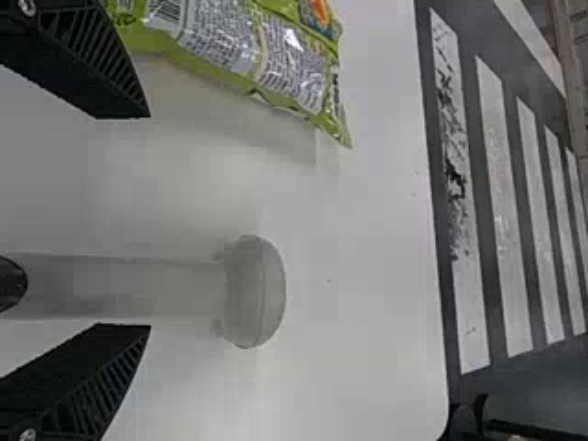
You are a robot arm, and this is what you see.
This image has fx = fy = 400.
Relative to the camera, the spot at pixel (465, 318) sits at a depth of 2.28 metres.
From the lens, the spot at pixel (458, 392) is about 2.10 metres away.
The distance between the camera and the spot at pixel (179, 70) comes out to 0.29 metres.
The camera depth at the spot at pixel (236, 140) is 0.32 metres.
